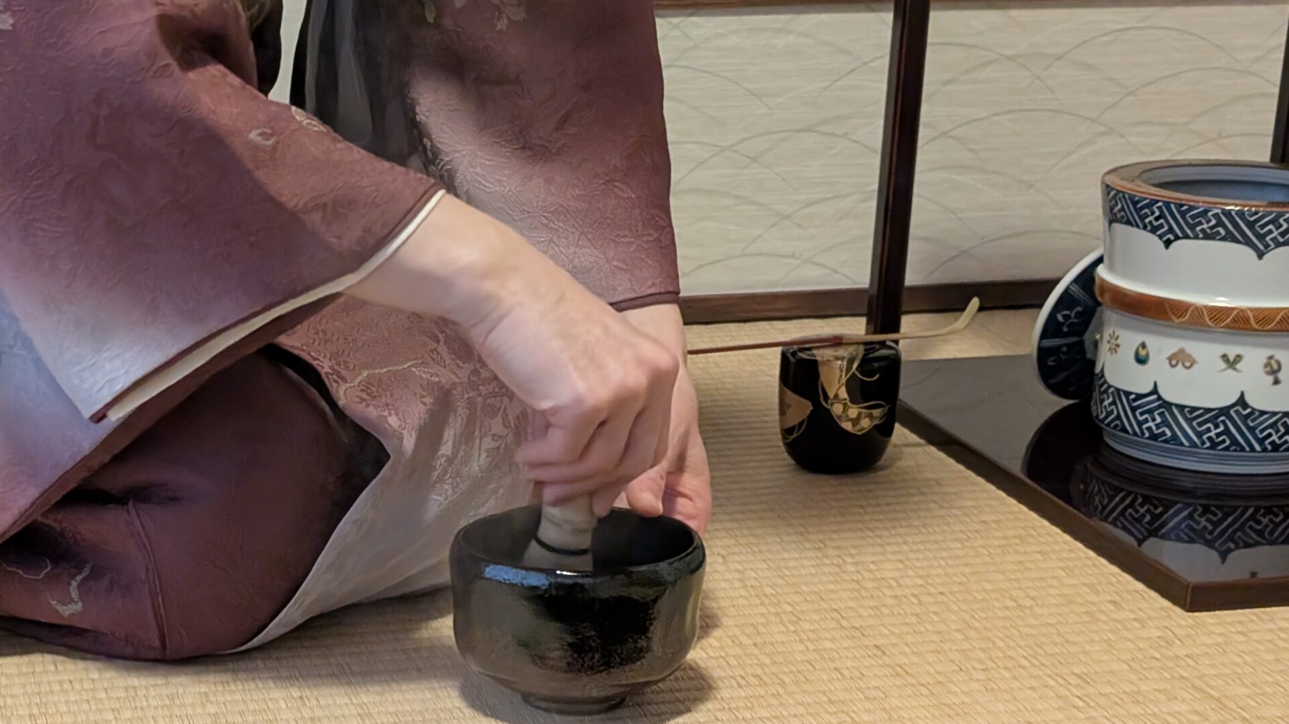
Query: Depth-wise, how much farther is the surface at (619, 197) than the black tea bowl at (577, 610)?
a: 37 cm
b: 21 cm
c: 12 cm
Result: b
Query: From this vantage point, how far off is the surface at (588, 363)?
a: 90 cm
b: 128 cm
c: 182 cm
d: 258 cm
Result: b
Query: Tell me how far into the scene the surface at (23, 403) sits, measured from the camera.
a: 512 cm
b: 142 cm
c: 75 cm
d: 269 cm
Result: b
